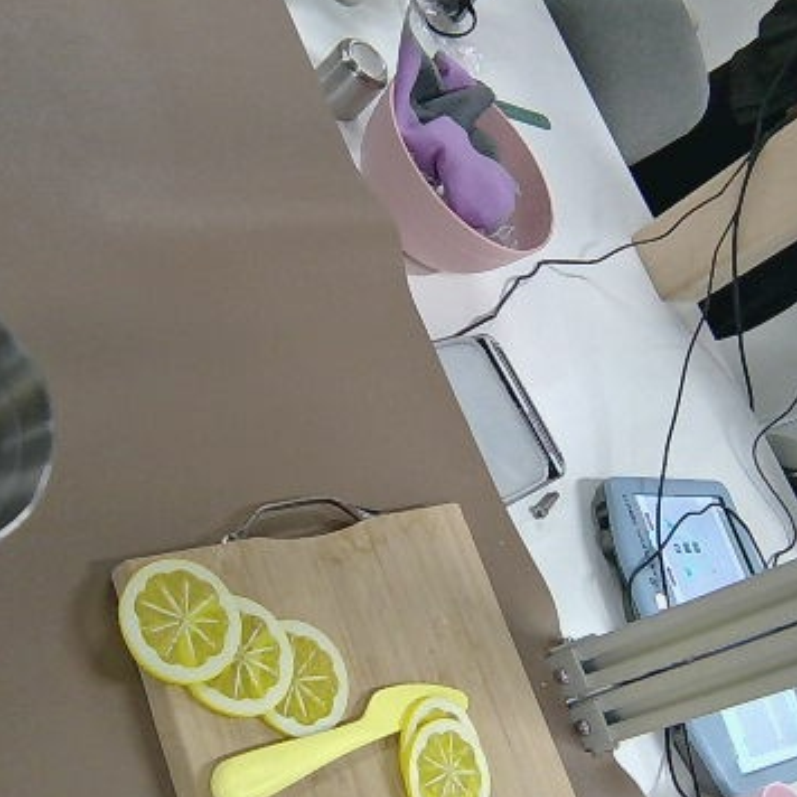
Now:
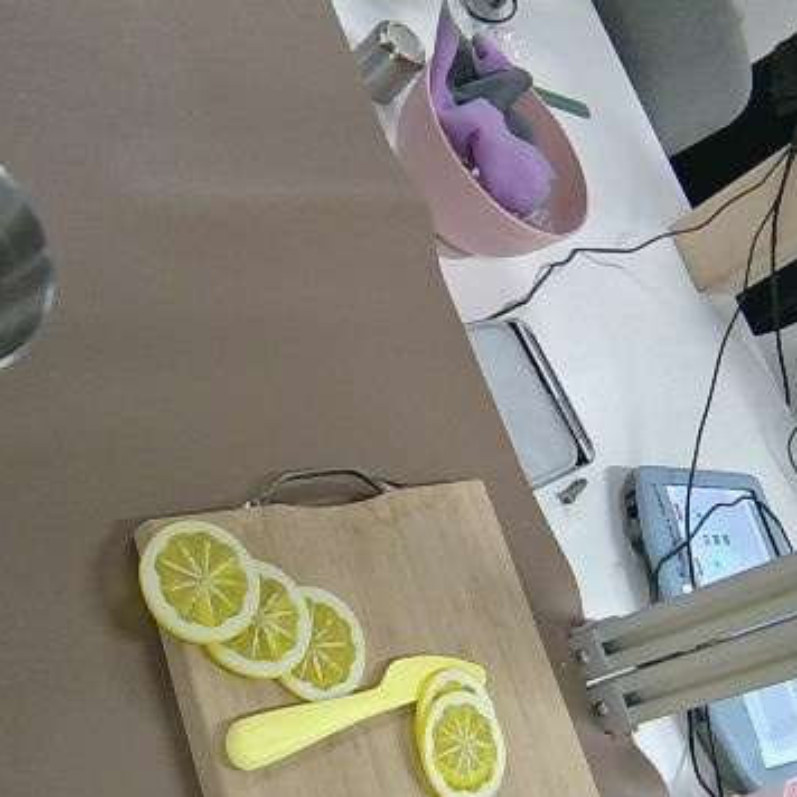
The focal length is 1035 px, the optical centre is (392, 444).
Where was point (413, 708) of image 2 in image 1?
[396, 738]
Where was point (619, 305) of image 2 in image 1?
[584, 316]
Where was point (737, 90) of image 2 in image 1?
[696, 99]
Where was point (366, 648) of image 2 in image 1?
[348, 679]
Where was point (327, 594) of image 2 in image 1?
[308, 627]
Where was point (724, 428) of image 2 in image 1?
[690, 434]
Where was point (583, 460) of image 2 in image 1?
[554, 473]
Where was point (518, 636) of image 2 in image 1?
[498, 659]
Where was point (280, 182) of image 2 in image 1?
[248, 208]
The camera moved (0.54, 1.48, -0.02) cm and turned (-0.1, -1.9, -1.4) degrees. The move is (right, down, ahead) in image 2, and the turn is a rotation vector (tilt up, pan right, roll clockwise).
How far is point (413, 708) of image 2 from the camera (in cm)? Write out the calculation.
Match in image 1: (396, 738)
Lens distortion: small
Corrected for the turn = (396, 738) rotated by (0.1, 1.9, 1.4) degrees = (423, 737)
Parallax in y = 737 - 708 = 29 px
Pixels from centre = 737 - 444 = 293 px
Depth = (focal length · move down - pixels from centre · move ahead) / parallax = (1035 · 1.48 - 293 · (-0.02)) / 29 = (1531.8 - (-5.86)) / 29 = 1537.66 / 29 = 53.0 cm
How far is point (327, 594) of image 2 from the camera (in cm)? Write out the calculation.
Match in image 1: (308, 627)
Lens distortion: small
Corrected for the turn = (308, 627) rotated by (0.1, 1.9, 1.4) degrees = (338, 623)
Parallax in y = 623 - 594 = 29 px
Pixels from centre = 623 - 444 = 179 px
Depth = (focal length · move down - pixels from centre · move ahead) / parallax = (1035 · 1.48 - 179 · (-0.02)) / 29 = (1531.8 - (-3.58)) / 29 = 1535.38 / 29 = 52.9 cm
